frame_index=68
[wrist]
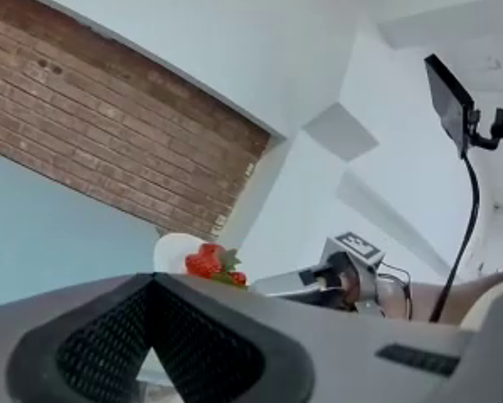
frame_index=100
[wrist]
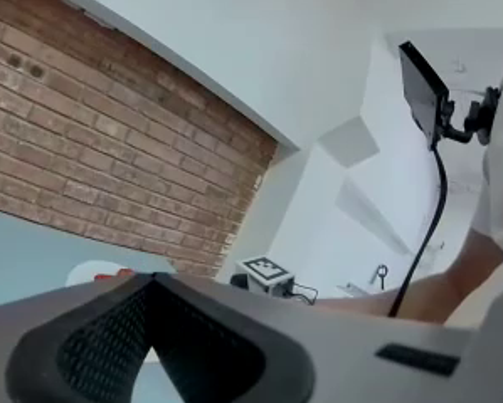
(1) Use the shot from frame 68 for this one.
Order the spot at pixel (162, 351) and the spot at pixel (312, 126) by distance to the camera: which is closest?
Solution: I'd say the spot at pixel (162, 351).
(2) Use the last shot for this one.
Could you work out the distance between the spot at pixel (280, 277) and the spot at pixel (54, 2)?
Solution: I'd say 0.85m.
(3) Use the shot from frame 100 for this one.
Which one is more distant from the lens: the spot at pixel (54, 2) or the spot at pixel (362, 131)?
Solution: Looks like the spot at pixel (362, 131).
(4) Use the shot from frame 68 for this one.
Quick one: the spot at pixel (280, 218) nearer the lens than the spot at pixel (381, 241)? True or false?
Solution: true
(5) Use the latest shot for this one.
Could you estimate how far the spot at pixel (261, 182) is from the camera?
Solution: 1.28m, roughly.
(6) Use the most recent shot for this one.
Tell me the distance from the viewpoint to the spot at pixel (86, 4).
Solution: It's about 0.43m away.
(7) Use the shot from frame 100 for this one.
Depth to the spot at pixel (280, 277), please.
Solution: The camera is 0.36m from the spot at pixel (280, 277).
